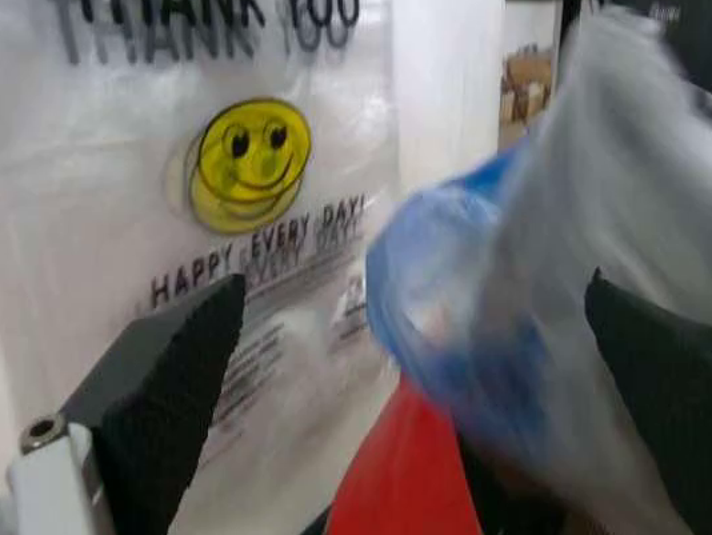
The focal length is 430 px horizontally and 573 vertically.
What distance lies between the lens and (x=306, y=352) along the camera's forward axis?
0.399m

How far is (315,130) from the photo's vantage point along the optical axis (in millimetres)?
392

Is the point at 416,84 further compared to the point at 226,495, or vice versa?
the point at 416,84

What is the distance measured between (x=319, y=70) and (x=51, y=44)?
20.2 centimetres

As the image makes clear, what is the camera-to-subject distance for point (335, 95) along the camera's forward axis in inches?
15.80

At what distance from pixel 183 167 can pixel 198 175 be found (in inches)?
0.46

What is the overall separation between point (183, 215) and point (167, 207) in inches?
0.49

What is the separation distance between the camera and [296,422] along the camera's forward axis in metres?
0.384

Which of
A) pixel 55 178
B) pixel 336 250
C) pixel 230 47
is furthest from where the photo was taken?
pixel 336 250

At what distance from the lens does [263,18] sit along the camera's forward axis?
336mm

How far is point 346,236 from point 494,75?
38.6 centimetres

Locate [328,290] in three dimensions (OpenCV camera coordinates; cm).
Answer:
(-2.6, 1.7, 42.0)

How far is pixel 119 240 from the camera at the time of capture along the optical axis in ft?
0.891

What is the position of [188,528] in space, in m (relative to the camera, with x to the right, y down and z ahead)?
(-0.120, 0.141, 0.312)

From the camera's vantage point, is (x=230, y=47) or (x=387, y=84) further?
(x=387, y=84)

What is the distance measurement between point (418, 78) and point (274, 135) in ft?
0.803

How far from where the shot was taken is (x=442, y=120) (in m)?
0.583

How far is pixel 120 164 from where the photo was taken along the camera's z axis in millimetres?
270

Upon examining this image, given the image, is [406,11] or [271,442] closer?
[271,442]

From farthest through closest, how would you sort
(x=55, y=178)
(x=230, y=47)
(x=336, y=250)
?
(x=336, y=250) → (x=230, y=47) → (x=55, y=178)

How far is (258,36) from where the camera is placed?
0.333 m

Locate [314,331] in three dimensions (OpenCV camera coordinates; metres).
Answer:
(-0.039, 0.045, 0.408)

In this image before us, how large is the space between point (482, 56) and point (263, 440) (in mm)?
511
